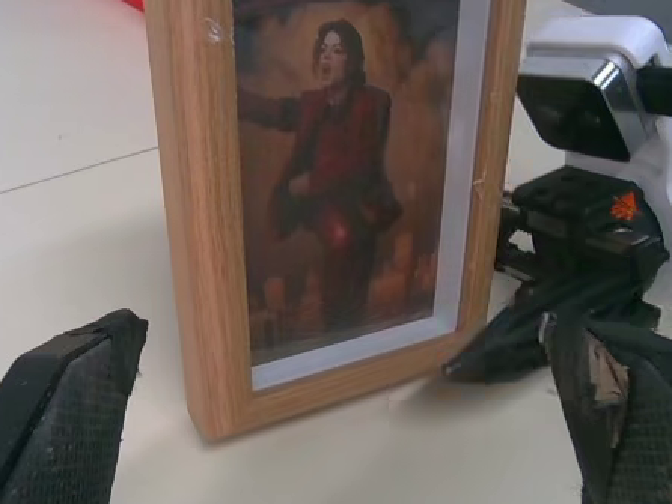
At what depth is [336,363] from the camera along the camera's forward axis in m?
0.204

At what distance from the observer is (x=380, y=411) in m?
0.215

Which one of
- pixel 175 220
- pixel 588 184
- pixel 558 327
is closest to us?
pixel 558 327

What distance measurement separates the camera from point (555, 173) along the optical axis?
9.99 inches

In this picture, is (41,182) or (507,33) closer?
(507,33)

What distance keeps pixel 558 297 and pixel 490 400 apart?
46 millimetres

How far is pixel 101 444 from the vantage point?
0.267 feet

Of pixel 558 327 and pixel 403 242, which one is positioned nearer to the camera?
pixel 558 327

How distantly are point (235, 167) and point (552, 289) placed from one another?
0.423 feet

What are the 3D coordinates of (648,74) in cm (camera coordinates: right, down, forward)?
(10.4, -5.9, 20.8)

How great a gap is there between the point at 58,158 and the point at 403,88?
0.199 metres

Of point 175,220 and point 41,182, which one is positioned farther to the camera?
point 41,182

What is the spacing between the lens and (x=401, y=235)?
0.683 feet

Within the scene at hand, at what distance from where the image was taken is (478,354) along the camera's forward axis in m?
0.208

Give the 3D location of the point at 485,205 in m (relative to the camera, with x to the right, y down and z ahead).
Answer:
(0.052, -0.016, 0.214)

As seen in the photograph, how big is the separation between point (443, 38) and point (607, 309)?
11.3 cm

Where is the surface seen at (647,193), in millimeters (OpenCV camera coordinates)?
(115, -22, 230)

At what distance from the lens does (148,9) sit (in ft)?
0.504

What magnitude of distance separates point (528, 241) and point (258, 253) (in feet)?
0.482

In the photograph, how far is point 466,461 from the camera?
20.5 cm

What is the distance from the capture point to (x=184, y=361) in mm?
185

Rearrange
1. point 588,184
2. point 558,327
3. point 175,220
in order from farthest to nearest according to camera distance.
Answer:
point 588,184 > point 175,220 > point 558,327

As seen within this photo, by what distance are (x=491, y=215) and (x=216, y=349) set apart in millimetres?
109
